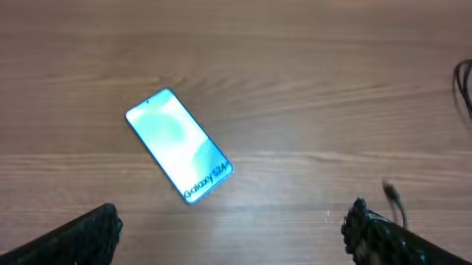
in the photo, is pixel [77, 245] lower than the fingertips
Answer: Yes.
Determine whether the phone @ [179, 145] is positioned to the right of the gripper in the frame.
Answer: No.
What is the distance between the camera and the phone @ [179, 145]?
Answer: The camera is 31.8 cm from the phone @ [179, 145].
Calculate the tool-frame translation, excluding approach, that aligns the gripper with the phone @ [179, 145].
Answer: Aligning the claw with the phone @ [179, 145] in the gripper's frame takes 7.5 cm left and 8.3 cm down.
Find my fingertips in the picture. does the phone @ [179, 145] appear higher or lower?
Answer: The phone @ [179, 145] is higher in the picture.
